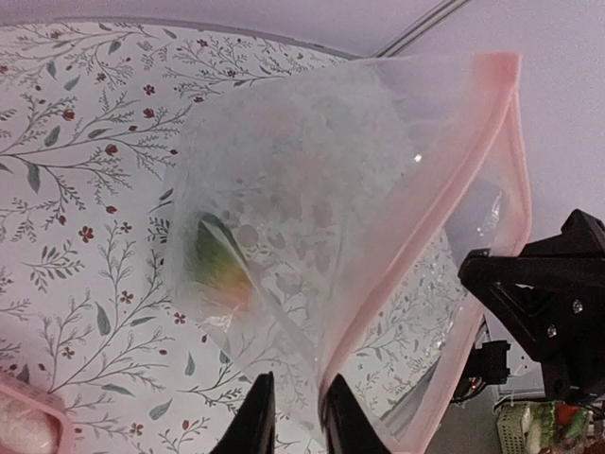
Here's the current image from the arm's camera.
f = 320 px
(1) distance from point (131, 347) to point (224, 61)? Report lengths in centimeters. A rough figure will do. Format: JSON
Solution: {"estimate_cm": 44}
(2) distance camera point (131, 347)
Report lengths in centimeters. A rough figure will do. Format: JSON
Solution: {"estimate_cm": 28}
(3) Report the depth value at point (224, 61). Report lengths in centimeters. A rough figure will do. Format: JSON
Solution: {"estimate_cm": 48}
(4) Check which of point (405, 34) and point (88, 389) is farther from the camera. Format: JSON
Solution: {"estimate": "point (405, 34)"}
